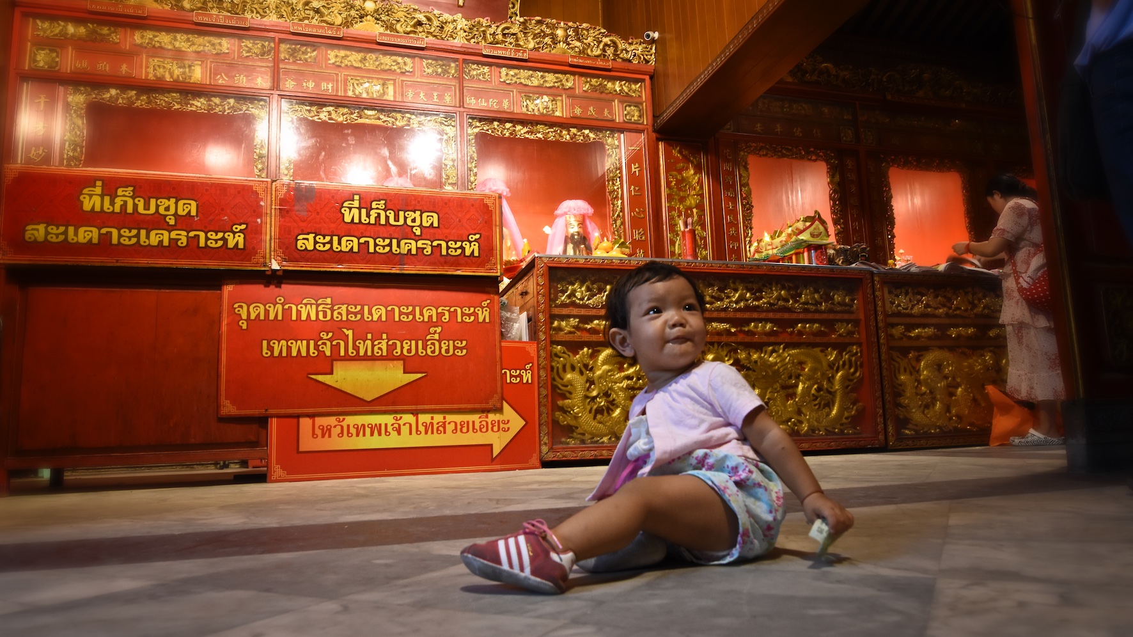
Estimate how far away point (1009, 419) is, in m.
3.996
